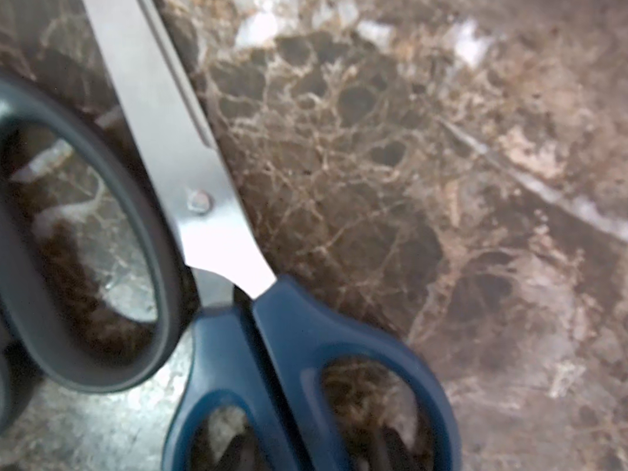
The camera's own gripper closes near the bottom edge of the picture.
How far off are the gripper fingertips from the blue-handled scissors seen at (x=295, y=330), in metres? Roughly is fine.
The blue-handled scissors seen at (x=295, y=330) is 0.03 m away.
